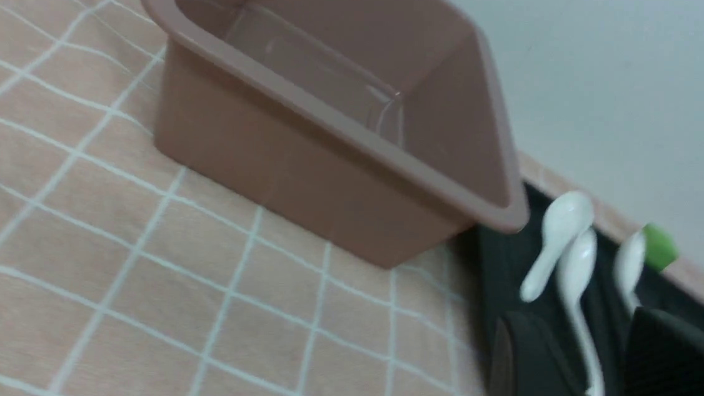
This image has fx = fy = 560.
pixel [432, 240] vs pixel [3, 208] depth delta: 75mm
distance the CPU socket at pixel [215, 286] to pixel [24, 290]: not in view
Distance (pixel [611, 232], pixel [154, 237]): 531mm
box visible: yes
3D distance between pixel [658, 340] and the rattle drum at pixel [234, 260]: not in frame
